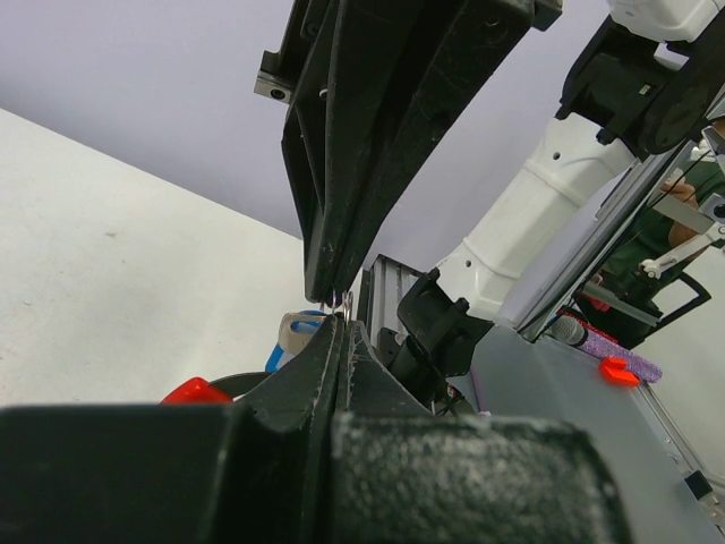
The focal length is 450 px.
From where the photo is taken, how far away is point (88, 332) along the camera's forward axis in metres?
0.403

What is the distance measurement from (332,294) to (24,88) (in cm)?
76.2

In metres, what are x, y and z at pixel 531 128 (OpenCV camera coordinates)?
(0.252, -0.218, 0.650)

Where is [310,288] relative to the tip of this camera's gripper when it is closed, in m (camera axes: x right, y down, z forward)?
(-0.014, -0.013, 0.025)

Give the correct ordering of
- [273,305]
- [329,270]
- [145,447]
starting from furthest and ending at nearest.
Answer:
1. [273,305]
2. [329,270]
3. [145,447]

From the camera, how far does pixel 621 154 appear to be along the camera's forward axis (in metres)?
0.356

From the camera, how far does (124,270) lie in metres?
0.486

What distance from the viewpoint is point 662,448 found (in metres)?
0.685

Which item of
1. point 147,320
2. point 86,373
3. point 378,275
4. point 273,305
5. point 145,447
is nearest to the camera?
point 145,447

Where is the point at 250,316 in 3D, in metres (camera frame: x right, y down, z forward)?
(-0.127, 0.046, 0.517)

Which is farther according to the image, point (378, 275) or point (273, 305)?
point (378, 275)

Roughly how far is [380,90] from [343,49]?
0.017 metres

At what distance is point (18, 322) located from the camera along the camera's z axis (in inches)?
14.98

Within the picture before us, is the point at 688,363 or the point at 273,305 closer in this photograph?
the point at 273,305

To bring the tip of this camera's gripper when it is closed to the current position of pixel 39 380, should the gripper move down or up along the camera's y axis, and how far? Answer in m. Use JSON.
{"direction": "down", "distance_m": 0.064}

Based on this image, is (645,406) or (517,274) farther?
(645,406)

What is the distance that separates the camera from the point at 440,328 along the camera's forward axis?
0.426 m

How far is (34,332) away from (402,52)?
15.67 inches

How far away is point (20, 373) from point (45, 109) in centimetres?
52.4

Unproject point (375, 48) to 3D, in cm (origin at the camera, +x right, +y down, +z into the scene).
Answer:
(0.5, -6.8, 13.1)

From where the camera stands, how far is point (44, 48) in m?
0.640

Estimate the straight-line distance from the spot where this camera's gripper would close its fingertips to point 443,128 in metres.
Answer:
0.075

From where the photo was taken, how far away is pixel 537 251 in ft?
1.332

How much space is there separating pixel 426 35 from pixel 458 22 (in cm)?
1.2

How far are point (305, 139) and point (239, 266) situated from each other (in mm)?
432

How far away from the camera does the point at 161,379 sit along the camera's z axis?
0.399m

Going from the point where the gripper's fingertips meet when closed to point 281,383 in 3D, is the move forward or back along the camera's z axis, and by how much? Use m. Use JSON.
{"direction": "back", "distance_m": 0.059}
